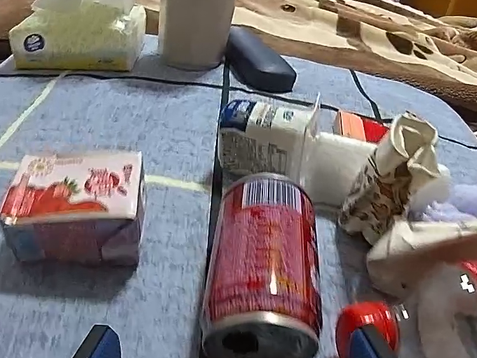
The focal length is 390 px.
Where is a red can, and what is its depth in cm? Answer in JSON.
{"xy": [263, 271], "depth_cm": 15.1}
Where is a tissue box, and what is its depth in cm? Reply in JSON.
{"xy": [80, 33], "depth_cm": 33.0}
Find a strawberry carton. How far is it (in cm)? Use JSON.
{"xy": [77, 205], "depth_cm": 17.6}
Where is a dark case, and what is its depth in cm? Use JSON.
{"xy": [262, 68], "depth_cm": 37.5}
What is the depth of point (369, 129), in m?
0.326
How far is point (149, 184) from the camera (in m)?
0.245
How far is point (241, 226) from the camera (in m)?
0.173
